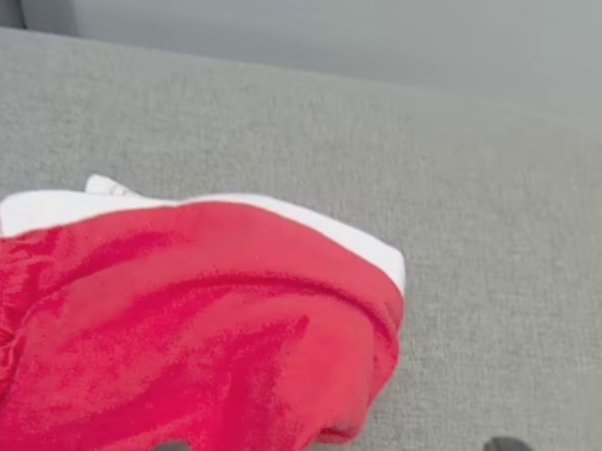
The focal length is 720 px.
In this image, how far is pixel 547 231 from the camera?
34.5cm

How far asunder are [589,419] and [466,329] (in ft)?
0.209

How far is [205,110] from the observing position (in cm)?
34.3

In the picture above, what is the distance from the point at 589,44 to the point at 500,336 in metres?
0.478

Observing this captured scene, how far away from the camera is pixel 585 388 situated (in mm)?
300

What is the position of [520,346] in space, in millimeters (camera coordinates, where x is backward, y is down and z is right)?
(-307, 52, 95)

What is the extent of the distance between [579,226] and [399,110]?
105 millimetres

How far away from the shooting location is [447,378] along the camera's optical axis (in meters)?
0.290

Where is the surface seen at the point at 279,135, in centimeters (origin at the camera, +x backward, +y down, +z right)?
(-34.3, -4.0, -0.9)

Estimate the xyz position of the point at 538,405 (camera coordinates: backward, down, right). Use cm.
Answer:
(-29.2, 7.5, 9.9)

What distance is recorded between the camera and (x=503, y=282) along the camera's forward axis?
0.323 meters

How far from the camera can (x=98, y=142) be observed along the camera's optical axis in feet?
1.044

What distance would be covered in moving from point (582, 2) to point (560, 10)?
0.063ft

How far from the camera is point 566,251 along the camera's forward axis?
0.339 metres

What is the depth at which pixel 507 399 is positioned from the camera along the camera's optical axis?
29.0cm

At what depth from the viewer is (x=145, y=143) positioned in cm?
32.3
